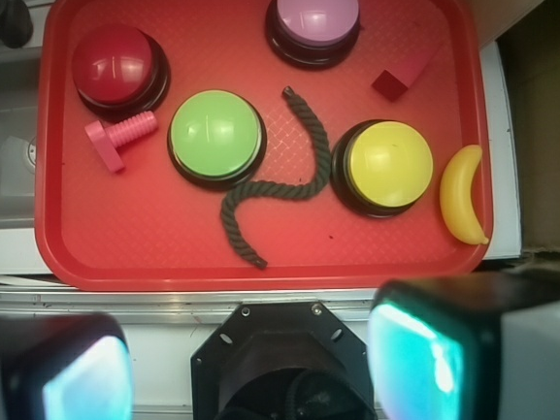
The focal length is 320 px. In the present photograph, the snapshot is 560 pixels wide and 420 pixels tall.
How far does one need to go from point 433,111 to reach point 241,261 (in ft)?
0.757

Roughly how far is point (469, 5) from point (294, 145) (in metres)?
0.228

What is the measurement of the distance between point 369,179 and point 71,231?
265 millimetres

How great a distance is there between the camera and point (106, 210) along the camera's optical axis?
10.83 inches

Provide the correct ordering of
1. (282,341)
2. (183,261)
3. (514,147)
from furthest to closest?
1. (514,147)
2. (183,261)
3. (282,341)

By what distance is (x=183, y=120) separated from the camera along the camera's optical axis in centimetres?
25.6

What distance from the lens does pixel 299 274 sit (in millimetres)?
285

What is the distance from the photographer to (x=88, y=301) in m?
0.268

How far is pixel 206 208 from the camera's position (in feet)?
0.932

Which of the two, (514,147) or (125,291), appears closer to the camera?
(125,291)

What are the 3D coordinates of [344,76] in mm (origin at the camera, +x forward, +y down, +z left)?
(305, -126, -60)

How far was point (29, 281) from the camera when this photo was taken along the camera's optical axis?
26.7 centimetres

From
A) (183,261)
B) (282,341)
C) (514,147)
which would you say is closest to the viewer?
(282,341)

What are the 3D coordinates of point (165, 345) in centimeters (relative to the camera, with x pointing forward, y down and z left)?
(27.5, 12.2, 10.2)

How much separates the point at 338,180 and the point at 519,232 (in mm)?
198

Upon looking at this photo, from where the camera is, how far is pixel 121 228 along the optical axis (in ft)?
0.904

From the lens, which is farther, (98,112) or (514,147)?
(514,147)

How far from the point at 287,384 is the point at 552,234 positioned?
0.937 feet

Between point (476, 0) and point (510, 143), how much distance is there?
0.472 ft

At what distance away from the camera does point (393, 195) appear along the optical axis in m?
0.268

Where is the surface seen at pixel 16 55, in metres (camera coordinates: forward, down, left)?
(0.281, -0.156, 0.263)

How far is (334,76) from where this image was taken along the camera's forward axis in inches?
11.96

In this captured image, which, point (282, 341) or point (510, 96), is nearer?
point (282, 341)
